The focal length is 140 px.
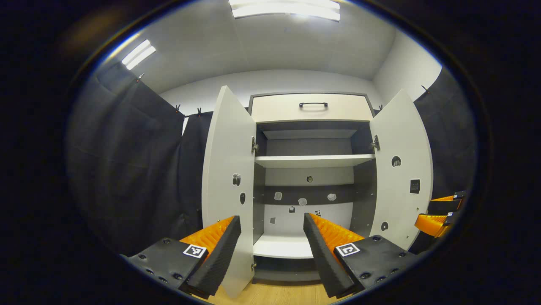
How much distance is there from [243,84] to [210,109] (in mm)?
583

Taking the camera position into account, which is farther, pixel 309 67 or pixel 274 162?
pixel 309 67

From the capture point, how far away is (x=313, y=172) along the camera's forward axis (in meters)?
0.674

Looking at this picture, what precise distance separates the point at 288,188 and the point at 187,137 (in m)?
0.883

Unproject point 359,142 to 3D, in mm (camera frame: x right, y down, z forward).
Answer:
(416, -65, 523)

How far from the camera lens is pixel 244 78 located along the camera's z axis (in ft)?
5.238

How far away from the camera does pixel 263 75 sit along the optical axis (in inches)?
61.54

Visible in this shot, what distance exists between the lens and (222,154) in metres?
0.282

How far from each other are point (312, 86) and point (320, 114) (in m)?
1.245

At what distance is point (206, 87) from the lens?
166.4 centimetres

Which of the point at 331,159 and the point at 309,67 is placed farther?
the point at 309,67

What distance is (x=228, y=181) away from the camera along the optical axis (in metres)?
0.304

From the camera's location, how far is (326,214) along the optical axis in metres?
0.616

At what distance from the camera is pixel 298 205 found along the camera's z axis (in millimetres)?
674

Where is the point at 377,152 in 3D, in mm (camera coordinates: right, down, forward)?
(376, -9, 362)

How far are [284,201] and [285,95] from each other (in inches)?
23.66

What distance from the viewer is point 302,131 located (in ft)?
1.942

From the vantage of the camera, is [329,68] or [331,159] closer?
[331,159]

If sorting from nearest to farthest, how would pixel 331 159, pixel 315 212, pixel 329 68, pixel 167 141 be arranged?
pixel 331 159
pixel 315 212
pixel 167 141
pixel 329 68

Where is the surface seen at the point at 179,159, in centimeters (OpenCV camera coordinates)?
(-70.6, 4.3, 88.3)

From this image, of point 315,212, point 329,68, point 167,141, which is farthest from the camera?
point 329,68

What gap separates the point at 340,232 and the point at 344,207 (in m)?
0.654

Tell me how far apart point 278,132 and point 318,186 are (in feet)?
1.235
